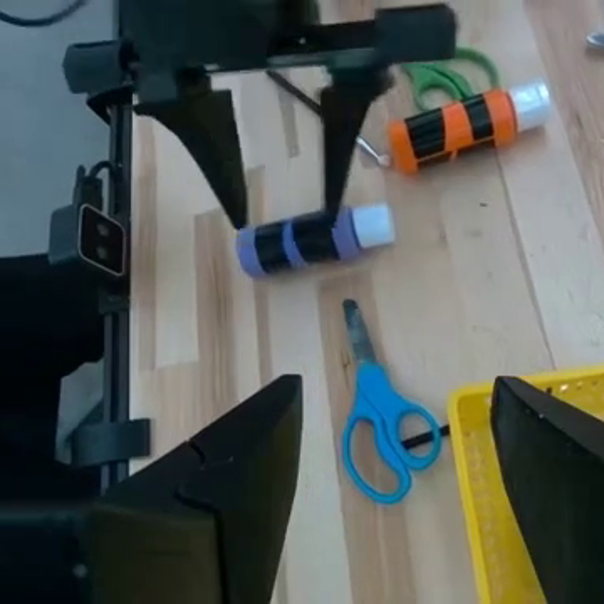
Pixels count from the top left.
### how far ahead of the gripper tips is the blue paint bottle near (311, 239) along its axis
No need to be exact. Say it as you would aloud.
Two hundred forty-two millimetres.

### How far laterally do the gripper fingers have to travel to be aligned with the blue paint bottle near (311, 239)? No need to be exact. Say it as you would aloud.
Thirty-four millimetres to the left.

